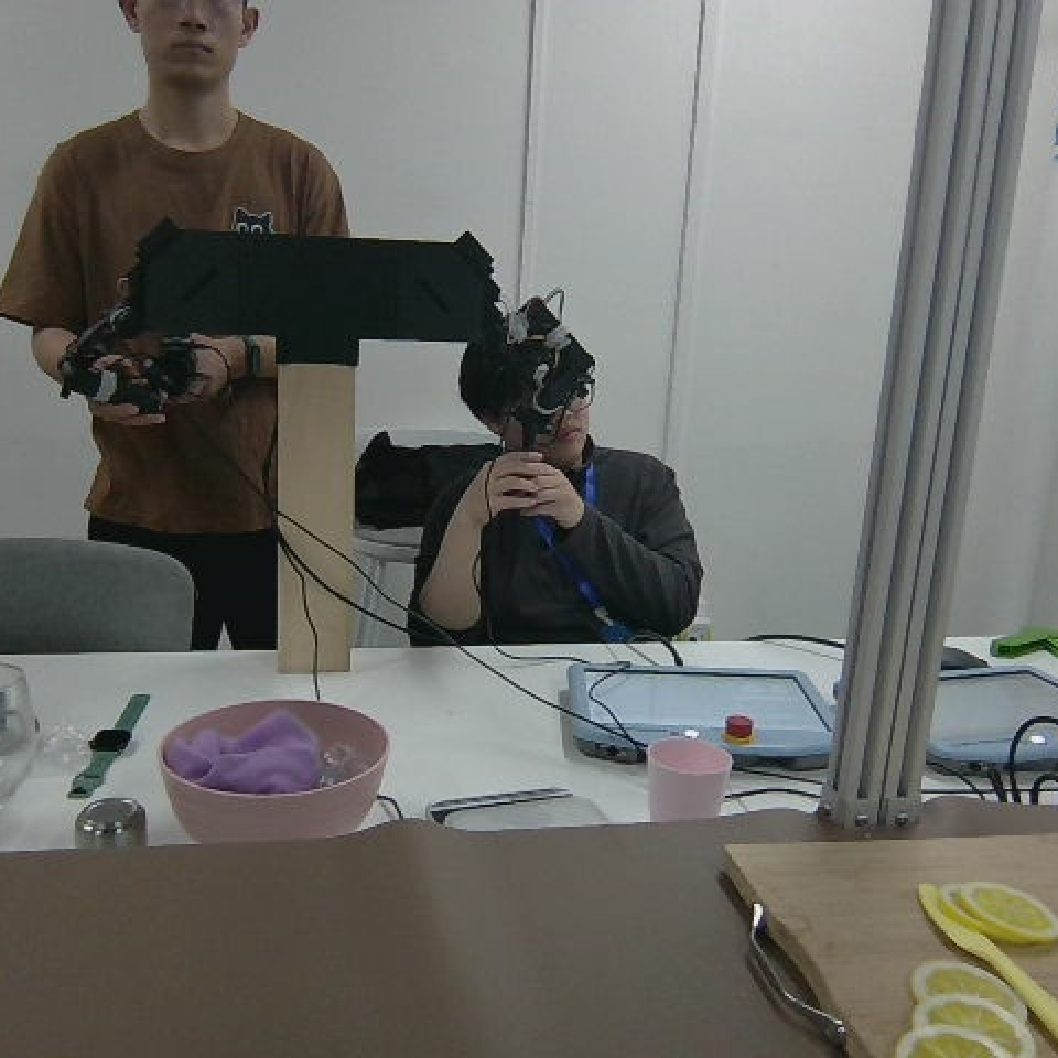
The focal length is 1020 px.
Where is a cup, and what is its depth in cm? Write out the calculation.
Location: (691, 770)
Edges: (649, 779), (728, 779)
Span in the image = 728 - 649 = 79 px
Actual span ~ 6.9 cm
Distance = focal length * actual span / span in the image = 1020 * 6.9 / 79 = 89.1 cm
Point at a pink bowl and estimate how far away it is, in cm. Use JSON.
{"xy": [331, 810], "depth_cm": 81.0}
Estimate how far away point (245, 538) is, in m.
1.665
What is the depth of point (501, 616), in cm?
158.5
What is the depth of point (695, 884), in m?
0.681
